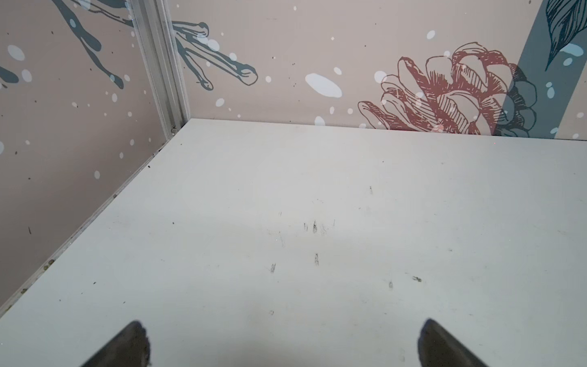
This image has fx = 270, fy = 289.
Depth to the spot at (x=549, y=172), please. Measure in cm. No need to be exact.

about 35 cm

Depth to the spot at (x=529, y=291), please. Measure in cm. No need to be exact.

about 23 cm

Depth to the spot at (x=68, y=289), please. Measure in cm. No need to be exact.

about 22 cm

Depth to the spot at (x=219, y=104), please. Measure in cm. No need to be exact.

about 50 cm

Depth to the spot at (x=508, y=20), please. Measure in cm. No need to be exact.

about 39 cm

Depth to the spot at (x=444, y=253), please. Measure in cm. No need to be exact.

about 26 cm

